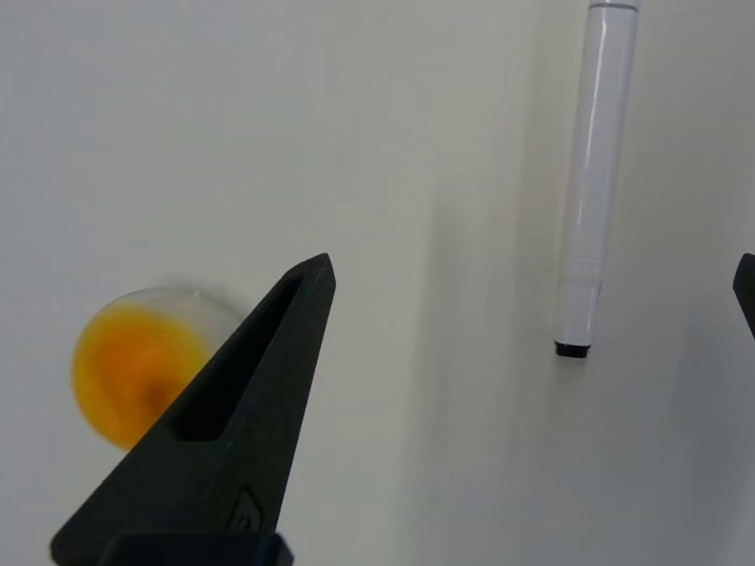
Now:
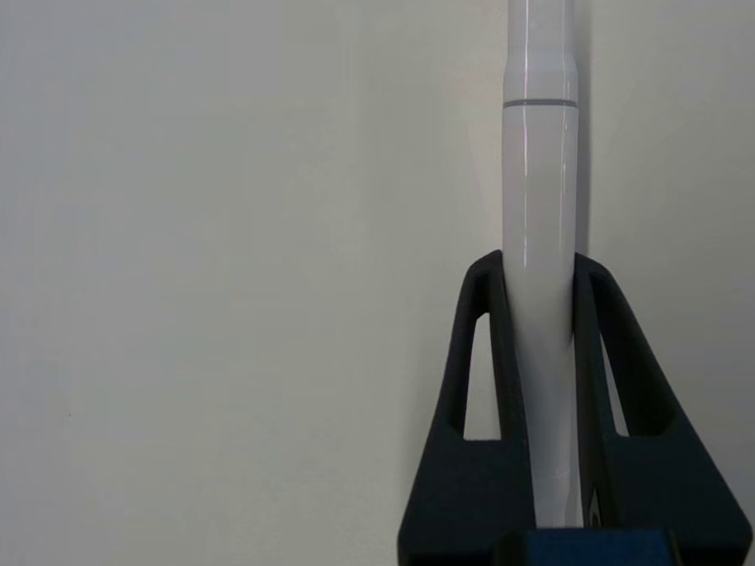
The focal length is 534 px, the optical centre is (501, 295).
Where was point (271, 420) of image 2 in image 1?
out of view
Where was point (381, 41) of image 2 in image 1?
out of view
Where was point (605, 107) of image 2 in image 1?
out of view
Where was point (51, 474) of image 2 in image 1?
out of view
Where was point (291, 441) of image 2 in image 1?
out of view
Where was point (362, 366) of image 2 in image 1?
out of view
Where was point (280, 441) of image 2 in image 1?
out of view
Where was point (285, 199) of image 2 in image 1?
out of view
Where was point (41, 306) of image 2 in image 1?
out of view
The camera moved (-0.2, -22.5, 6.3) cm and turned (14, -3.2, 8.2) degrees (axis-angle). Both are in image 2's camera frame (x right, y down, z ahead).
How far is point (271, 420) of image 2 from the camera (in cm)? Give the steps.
Match in image 1: out of view, so can't triangulate
Depth ≈ 15.8 cm
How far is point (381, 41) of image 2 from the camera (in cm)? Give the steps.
Match in image 1: out of view, so can't triangulate
Depth ≈ 15.5 cm
